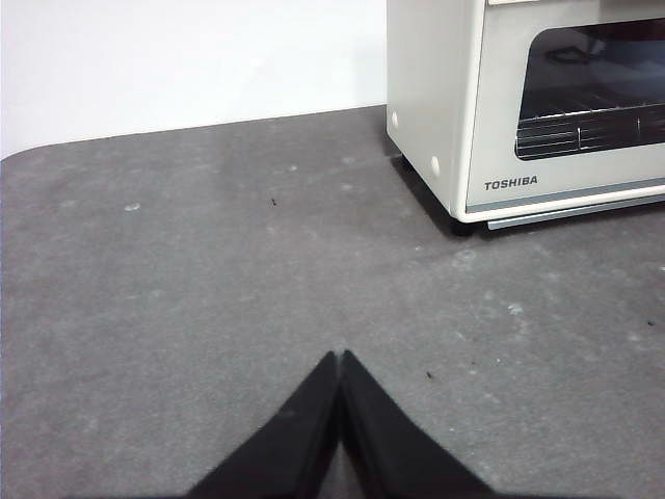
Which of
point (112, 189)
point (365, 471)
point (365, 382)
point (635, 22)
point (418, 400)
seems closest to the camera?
point (365, 471)

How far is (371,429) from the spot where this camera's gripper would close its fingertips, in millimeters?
43

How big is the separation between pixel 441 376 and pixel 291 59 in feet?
1.768

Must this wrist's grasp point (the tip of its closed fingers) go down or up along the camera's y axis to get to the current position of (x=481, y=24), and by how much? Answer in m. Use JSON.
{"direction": "up", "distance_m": 0.166}

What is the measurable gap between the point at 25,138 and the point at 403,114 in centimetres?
53.9

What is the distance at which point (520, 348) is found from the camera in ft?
0.941

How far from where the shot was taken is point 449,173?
0.356 m

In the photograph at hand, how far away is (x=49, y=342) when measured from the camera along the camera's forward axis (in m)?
0.317

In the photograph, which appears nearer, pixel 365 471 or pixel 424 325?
pixel 365 471

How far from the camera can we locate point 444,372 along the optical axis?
0.901ft

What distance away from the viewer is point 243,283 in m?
0.360

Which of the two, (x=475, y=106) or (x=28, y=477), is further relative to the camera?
(x=475, y=106)

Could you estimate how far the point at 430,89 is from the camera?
371 mm

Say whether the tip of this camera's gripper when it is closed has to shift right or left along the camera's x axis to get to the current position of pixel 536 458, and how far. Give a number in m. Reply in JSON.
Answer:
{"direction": "right", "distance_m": 0.093}

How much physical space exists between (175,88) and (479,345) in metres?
0.562

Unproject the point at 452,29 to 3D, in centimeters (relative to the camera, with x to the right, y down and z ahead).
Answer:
(7.4, -14.6, 31.5)

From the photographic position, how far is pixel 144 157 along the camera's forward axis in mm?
599

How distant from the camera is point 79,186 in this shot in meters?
0.534

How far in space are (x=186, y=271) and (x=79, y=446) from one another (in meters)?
0.156

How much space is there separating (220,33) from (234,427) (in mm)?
552

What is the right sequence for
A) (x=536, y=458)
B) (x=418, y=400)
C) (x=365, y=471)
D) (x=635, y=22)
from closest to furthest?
(x=365, y=471) → (x=536, y=458) → (x=418, y=400) → (x=635, y=22)

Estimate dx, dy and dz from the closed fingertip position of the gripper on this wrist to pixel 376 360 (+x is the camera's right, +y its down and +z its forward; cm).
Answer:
(2.1, 3.7, 16.3)

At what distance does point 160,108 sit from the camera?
26.38 inches

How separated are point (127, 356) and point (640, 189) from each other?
0.399m

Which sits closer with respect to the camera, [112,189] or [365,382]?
[365,382]

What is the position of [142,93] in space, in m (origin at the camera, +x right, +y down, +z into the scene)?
(-0.273, -0.217, 0.655)

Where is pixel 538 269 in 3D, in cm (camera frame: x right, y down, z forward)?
(14.7, 1.5, 35.1)
